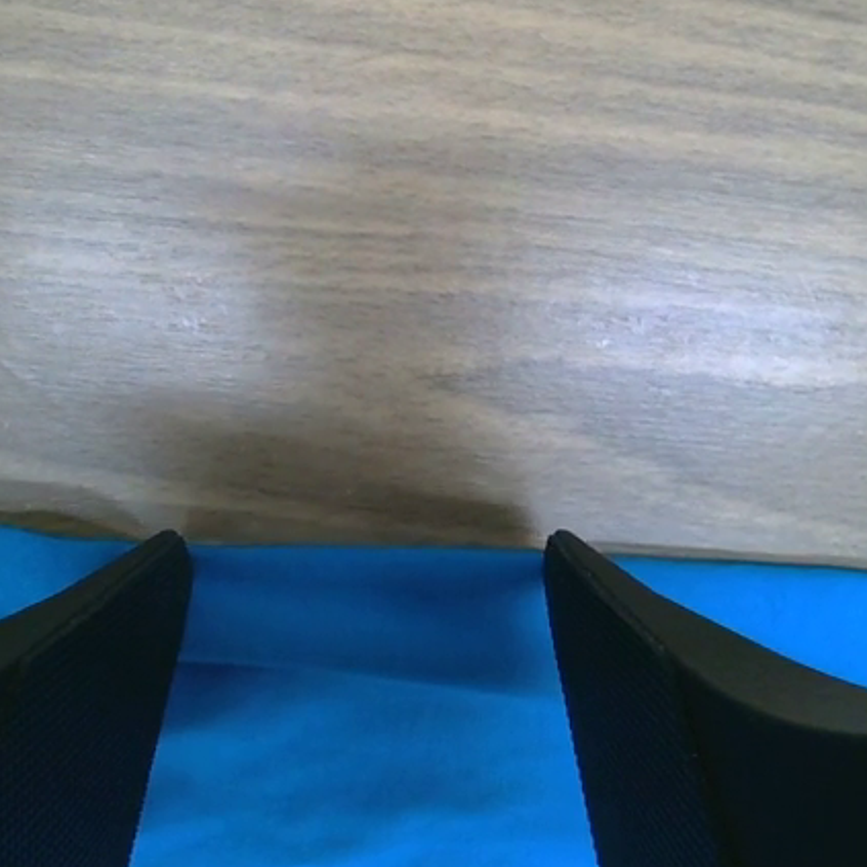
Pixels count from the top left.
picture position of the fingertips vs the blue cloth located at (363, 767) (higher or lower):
higher
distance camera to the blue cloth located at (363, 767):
16cm
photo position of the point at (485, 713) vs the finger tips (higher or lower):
lower
